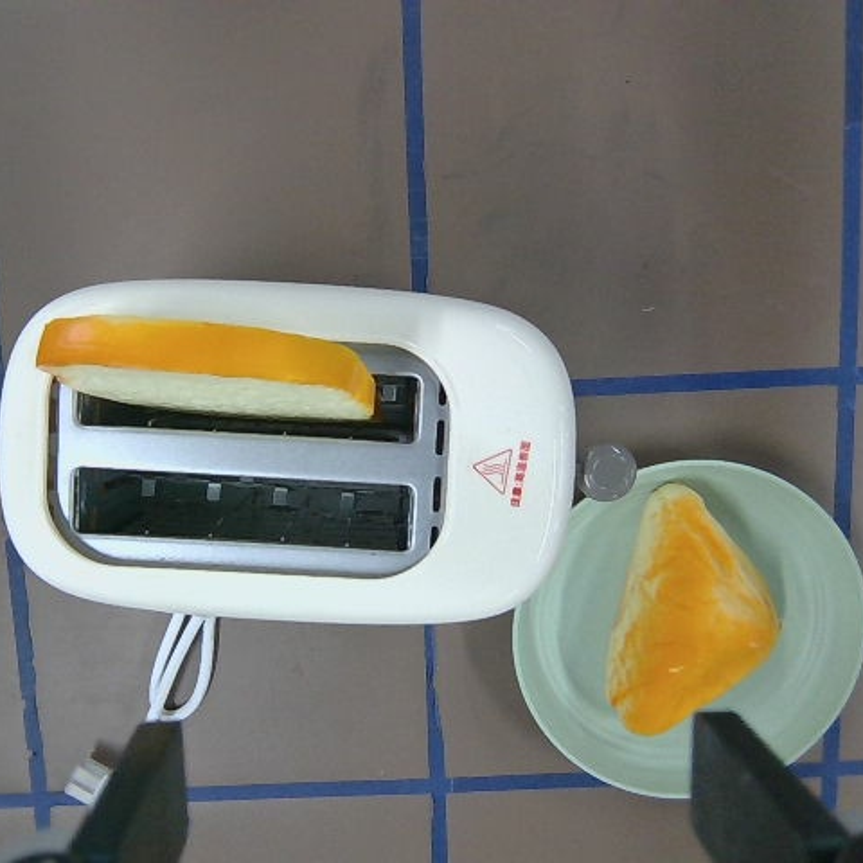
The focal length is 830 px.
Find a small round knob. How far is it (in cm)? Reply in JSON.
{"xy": [610, 471], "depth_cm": 33.5}
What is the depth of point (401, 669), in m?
0.50
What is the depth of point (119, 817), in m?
0.11
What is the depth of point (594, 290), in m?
0.47
